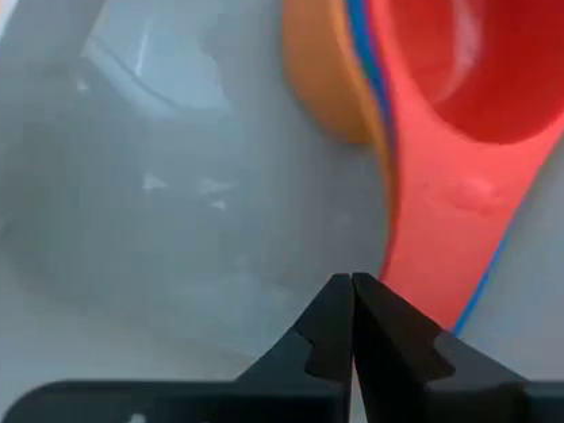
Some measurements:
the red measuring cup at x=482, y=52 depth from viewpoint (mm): 150
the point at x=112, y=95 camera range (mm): 128
